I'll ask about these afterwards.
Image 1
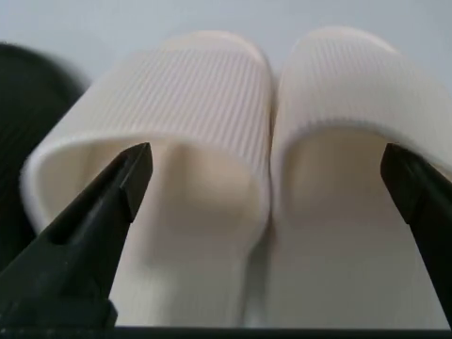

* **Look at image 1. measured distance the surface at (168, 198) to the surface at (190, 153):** 25 millimeters
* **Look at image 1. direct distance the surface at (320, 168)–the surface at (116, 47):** 152 millimeters
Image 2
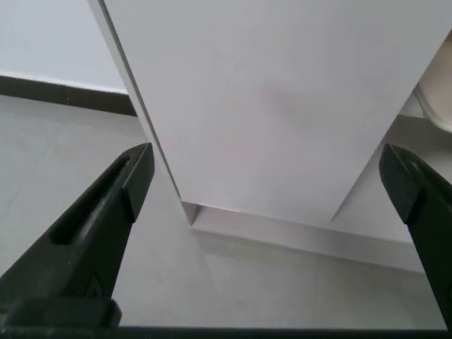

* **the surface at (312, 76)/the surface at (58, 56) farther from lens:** the surface at (58, 56)
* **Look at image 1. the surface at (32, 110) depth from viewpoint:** 161 millimeters
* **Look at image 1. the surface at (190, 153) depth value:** 160 millimeters
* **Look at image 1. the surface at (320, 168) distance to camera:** 154 millimeters
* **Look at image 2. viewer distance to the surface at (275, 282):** 622 millimeters
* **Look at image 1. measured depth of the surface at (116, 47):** 203 millimeters
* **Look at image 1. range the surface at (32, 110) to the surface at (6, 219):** 63 millimeters
